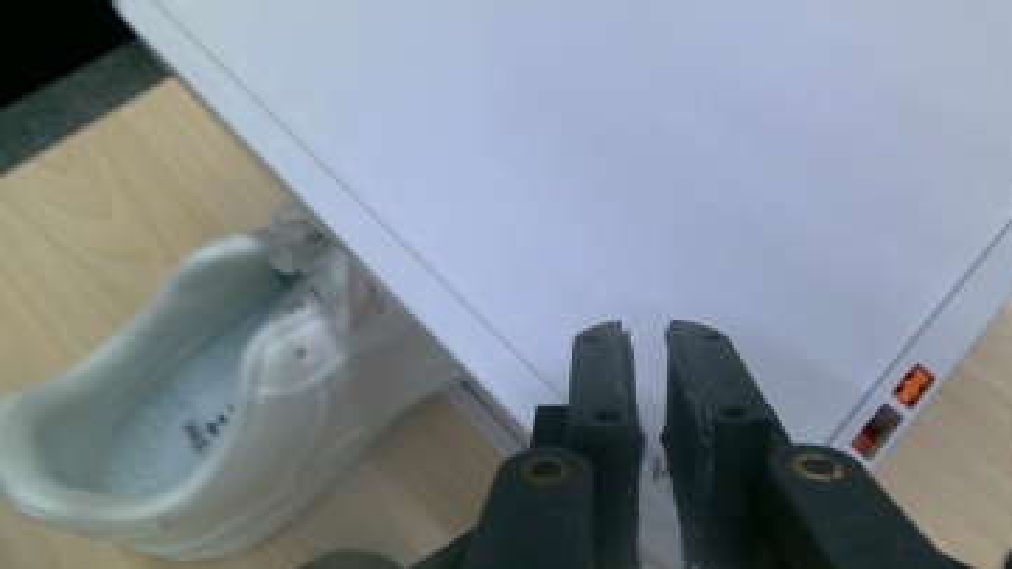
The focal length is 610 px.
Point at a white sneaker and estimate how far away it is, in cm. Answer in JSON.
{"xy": [175, 447], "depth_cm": 25.2}
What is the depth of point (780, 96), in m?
0.162
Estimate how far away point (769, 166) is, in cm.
15.3
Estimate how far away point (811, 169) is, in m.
0.153
